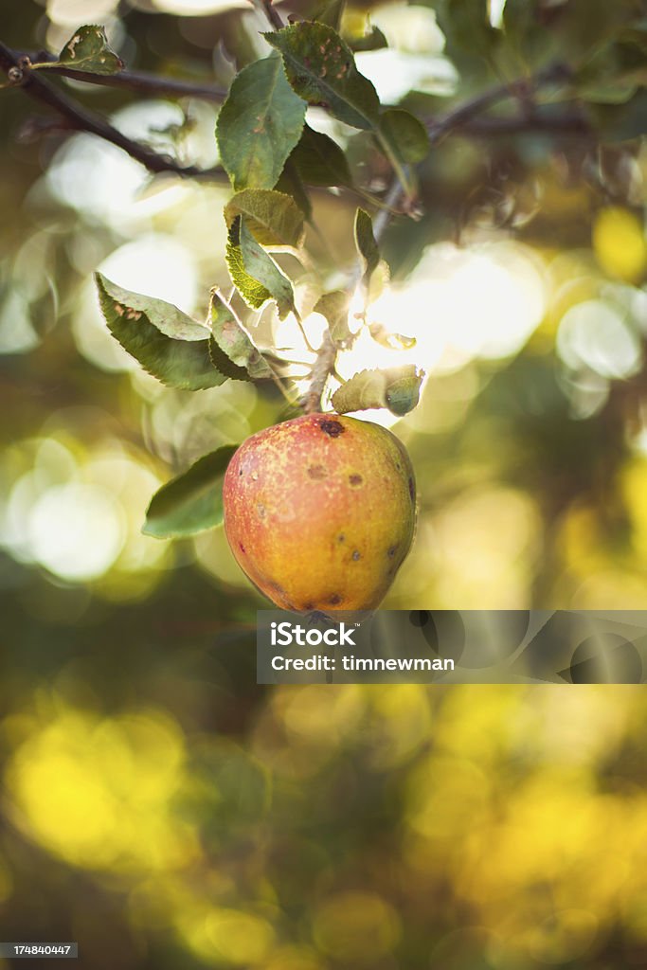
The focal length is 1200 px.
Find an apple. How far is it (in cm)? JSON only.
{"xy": [320, 512], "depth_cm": 39.6}
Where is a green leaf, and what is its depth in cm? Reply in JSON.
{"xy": [259, 124], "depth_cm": 44.1}
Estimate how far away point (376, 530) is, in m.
0.401
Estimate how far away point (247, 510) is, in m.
0.406
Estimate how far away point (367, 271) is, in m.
0.442
